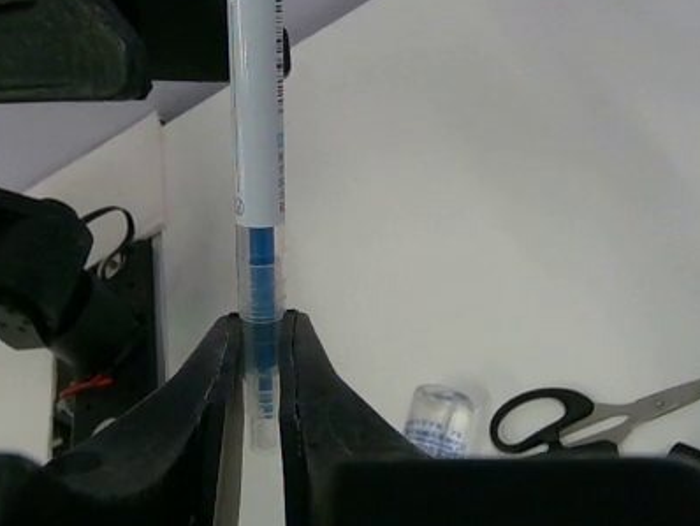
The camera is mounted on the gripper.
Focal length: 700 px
**Question:** how far is the point at [568, 41] from the point at [173, 208] in real life
[A] 25 in
[B] 14 in
**Answer:** B

**Question:** Tell me the distance from the camera to the point at [466, 296].
[A] 8 in
[B] 12 in
[C] 16 in
**Answer:** C

**Question:** Let me know the depth of the point at [568, 41].
[A] 92 in
[B] 43 in
[C] 20 in
**Answer:** C

